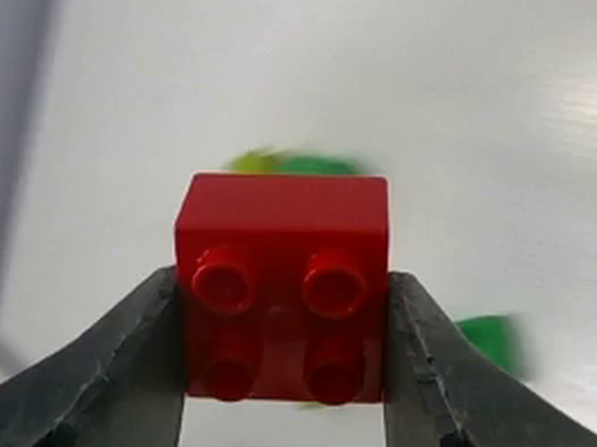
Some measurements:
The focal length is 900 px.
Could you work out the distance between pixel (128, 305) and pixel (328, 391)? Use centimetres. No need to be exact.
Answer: 3 centimetres or so.
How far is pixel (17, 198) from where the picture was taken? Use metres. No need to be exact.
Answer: Close to 0.82 metres.
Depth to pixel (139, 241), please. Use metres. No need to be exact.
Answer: 0.65 metres or so.
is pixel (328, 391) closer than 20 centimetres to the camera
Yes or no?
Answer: yes
